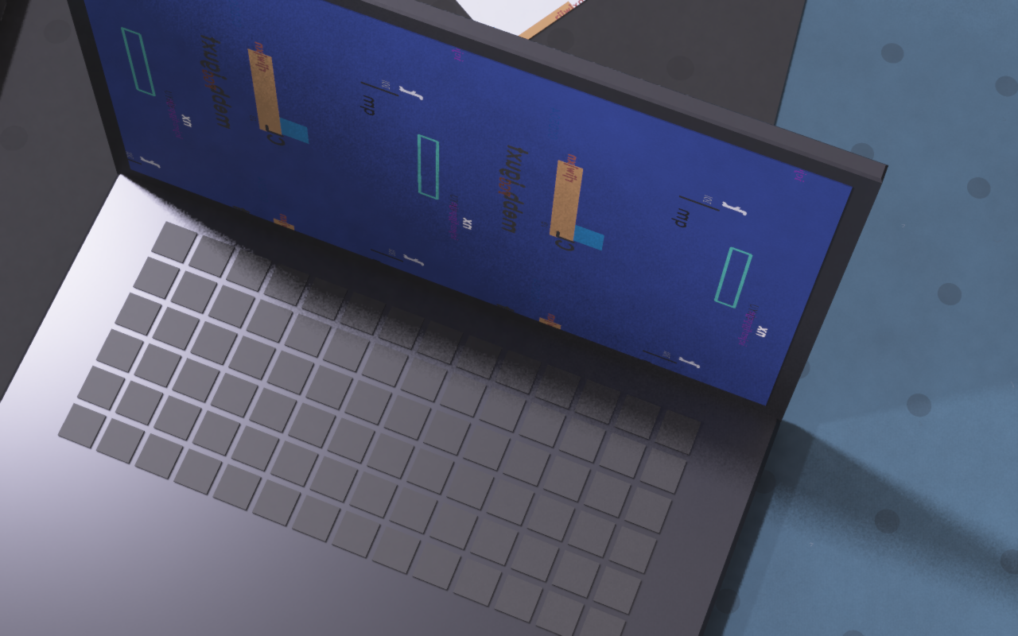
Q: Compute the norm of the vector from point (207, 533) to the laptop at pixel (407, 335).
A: 12.5 cm
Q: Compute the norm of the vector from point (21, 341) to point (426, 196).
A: 21.4 cm
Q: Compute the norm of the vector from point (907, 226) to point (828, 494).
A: 13.7 cm
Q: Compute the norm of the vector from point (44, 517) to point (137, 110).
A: 18.2 cm
